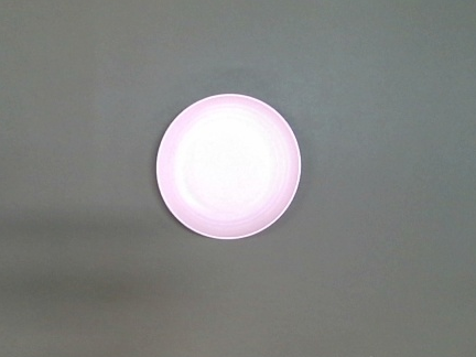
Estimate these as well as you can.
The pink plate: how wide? 20.1cm
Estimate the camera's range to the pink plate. 60.1cm
